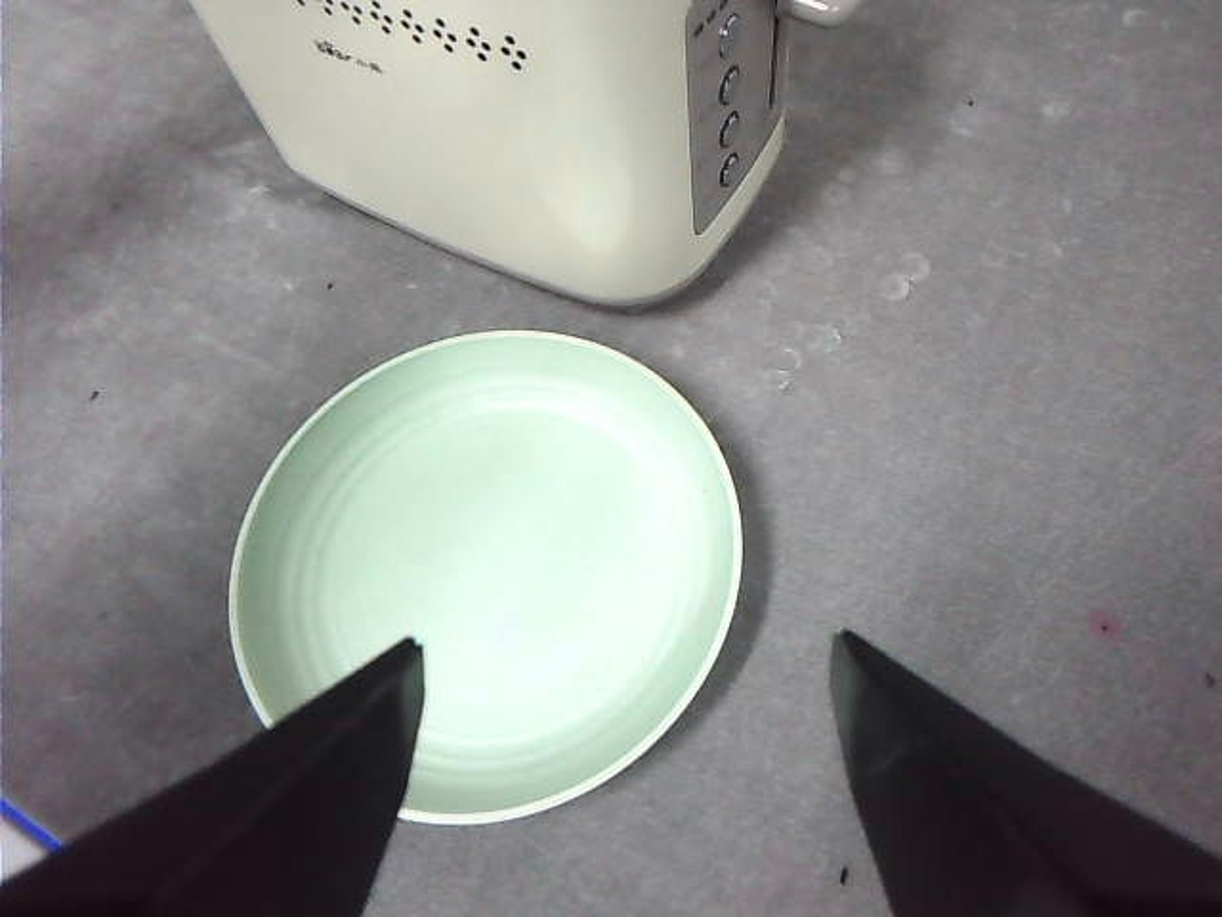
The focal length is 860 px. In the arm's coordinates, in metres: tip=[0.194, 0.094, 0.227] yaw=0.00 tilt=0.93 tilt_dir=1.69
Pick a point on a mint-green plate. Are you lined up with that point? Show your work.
Mint-green plate: pixel (506, 497)
Where the gripper would land if lowered straight down: (712, 852)
Offset right in the picture ~ -0.081 m
Offset up in the picture ~ 0.135 m
Picture right, in the arm's axes = (cos(yaw), sin(yaw)) = (cos(0.00), sin(0.00)) = (1.000, 0.000)
Picture up, in the arm's axes = (-sin(yaw), cos(yaw)) = (0.000, 1.000)
Move = offset right * picture right + offset up * picture up = -0.081 * (1.000, 0.000) + 0.135 * (0.000, 1.000) = (-0.081, 0.135) m
Target = tip + move = (0.194, 0.094) + (-0.081, 0.135) = (0.113, 0.229) m
Length of the move = sqrt((-0.081)**2 + 0.135**2) = 0.157 m
Lined up (within 0.02 m)? 0.157 >= 0.02, so no
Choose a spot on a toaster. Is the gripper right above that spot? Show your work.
Toaster: pixel (579, 144)
Where the gripper would land if lowered straight down: (712, 852)
Offset right in the picture ~ -0.032 m
Offset up in the picture ~ 0.214 m
Picture right, in the arm's axes = (cos(yaw), sin(yaw)) = (cos(0.00), sin(0.00)) = (1.000, 0.000)
Picture up, in the arm's axes = (-sin(yaw), cos(yaw)) = (0.000, 1.000)
Move = offset right * picture right + offset up * picture up = -0.032 * (1.000, 0.000) + 0.214 * (0.000, 1.000) = (-0.032, 0.214) m
Target = tip + move = (0.194, 0.094) + (-0.032, 0.214) = (0.162, 0.308) m
Length of the move = sqrt((-0.032)**2 + 0.214**2) = 0.216 m
Lined up (within 0.02 m)? 0.216 >= 0.02, so no
